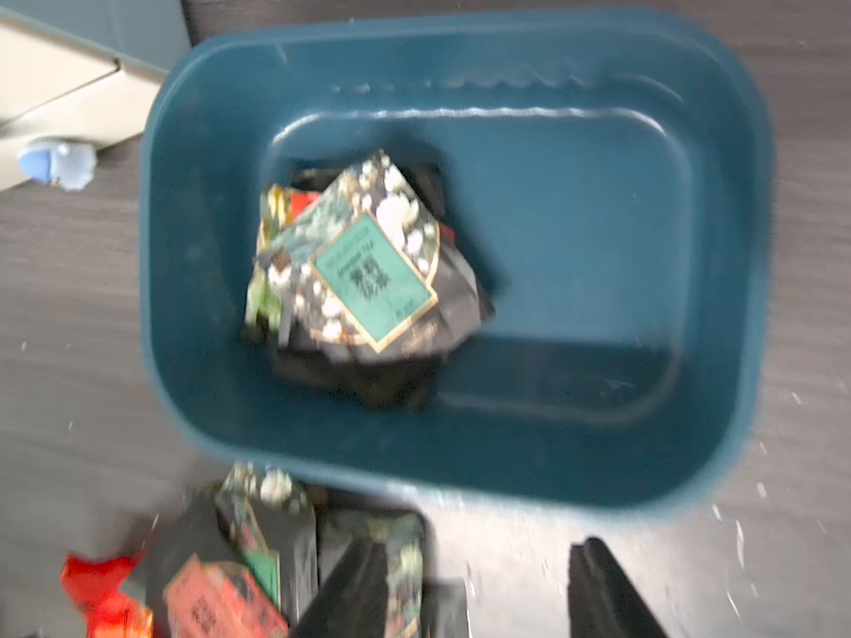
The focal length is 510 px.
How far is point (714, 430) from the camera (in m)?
0.18
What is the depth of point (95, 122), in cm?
26.5
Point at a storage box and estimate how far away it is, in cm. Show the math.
Pixel: (463, 23)
Edge pixels: (140, 256), (770, 264)
Span in the image = sqrt((770 - 140)**2 + (264 - 256)**2) = 630 px
True span ~ 24.7 cm
Depth = focal length * true span / span in the image = 510 * 24.7 / 630 = 20.0 cm
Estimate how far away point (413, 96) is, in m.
0.24
